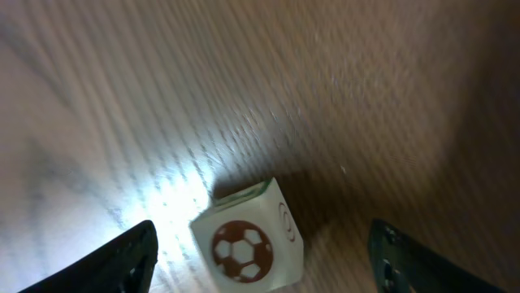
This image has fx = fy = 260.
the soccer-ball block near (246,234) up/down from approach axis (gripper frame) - 1 centimetre up
